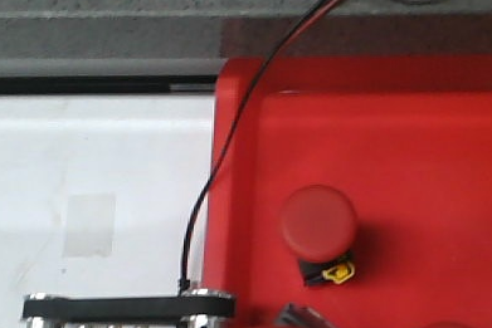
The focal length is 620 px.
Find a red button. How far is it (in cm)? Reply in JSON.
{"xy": [317, 216], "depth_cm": 29.2}
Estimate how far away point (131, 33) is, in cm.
33.0
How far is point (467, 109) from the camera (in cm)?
37.9
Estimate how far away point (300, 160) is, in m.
0.38
